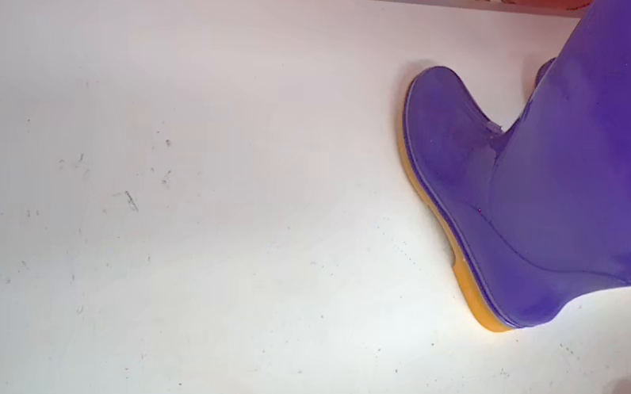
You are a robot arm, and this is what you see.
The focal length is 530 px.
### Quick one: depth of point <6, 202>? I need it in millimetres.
Around 423 millimetres.

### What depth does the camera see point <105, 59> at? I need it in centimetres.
It's about 48.8 centimetres away.

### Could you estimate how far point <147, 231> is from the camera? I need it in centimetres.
The camera is 42.7 centimetres from point <147, 231>.

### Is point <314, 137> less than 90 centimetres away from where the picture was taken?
yes

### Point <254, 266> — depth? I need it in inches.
16.8 inches from the camera.

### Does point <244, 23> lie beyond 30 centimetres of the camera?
yes

